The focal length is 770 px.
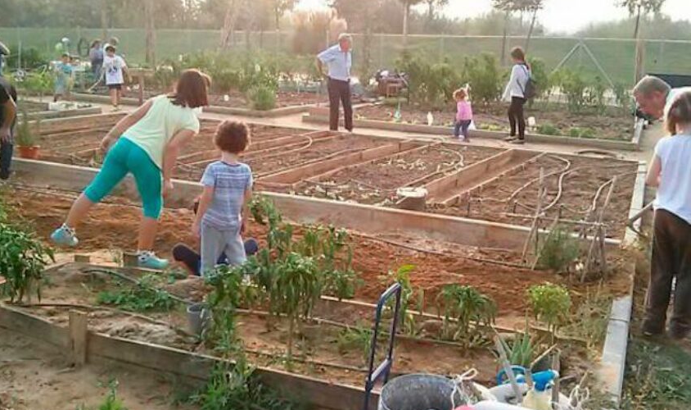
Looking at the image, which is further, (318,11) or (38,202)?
(318,11)

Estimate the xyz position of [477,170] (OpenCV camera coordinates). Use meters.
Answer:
(1.78, -0.46, 10.41)

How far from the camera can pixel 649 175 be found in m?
4.91

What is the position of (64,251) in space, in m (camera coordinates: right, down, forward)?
(-2.31, 0.38, 6.37)

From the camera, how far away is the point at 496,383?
386 cm

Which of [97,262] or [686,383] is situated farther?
[97,262]

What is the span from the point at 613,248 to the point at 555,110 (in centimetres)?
1232

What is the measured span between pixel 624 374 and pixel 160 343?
2.67 meters

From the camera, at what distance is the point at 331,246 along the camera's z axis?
16.2ft

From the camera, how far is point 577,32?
51372mm

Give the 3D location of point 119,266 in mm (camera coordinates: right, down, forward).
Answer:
(-1633, 446, 5590)

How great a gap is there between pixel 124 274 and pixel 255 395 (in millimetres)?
1930

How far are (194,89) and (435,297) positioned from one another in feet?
7.33

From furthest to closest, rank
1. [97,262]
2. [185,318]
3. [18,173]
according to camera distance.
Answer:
[18,173] > [97,262] > [185,318]

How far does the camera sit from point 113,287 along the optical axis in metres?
5.26

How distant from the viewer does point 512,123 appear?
13.5 meters

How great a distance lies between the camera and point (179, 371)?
4.07 metres

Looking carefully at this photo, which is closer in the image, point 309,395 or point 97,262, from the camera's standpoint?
point 309,395

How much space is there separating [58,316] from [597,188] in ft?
23.0

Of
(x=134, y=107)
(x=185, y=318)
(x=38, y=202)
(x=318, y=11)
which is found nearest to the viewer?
(x=185, y=318)

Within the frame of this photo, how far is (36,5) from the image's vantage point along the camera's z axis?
46542 millimetres

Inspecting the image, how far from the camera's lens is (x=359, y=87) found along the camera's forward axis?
2057 centimetres

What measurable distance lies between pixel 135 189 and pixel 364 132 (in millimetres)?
6184
